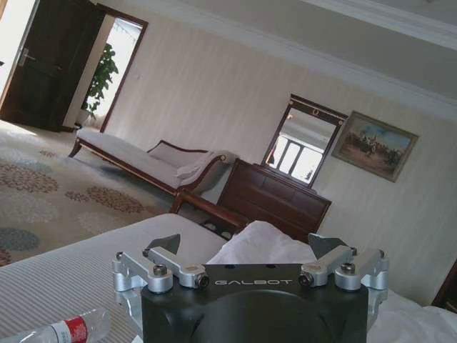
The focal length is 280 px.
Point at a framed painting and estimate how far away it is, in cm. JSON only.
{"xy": [373, 143], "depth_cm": 340.5}
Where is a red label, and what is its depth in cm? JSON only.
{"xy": [77, 329], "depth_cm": 55.4}
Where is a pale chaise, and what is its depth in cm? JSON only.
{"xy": [147, 158], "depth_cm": 358.8}
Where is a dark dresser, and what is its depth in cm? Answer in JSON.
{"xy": [275, 201], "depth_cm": 320.1}
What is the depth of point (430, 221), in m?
3.275
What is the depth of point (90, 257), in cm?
92.5
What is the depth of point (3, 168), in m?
2.312
